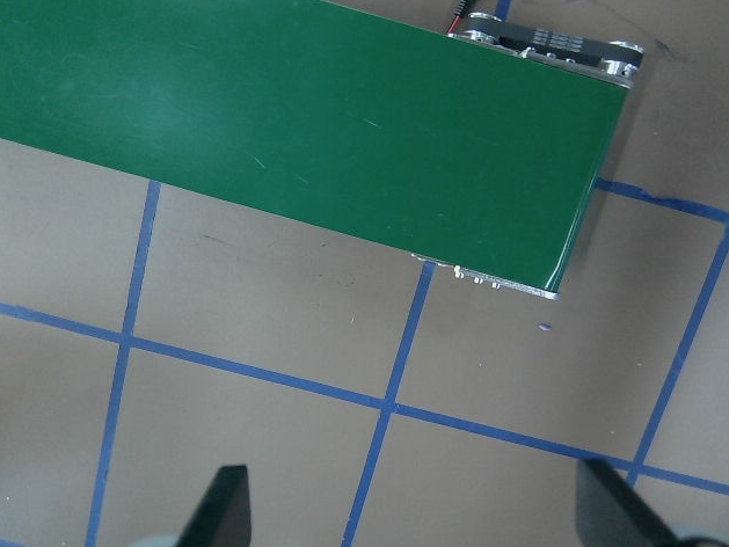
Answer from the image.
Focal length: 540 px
How far into the scene is the spot at pixel (434, 163), counting from the camera?
A) 15 inches
B) 8 inches
A)

How far into the scene is the spot at pixel (181, 190), counting from the camera?
A) 9 inches
B) 18 inches
B)

How far into the scene is the spot at pixel (516, 530), counting from the camera?
A) 14 inches
B) 20 inches
B)

How far into the scene is the spot at pixel (51, 52), counting from the camera?
A) 5 inches
B) 15 inches
C) 9 inches
D) 24 inches
B)

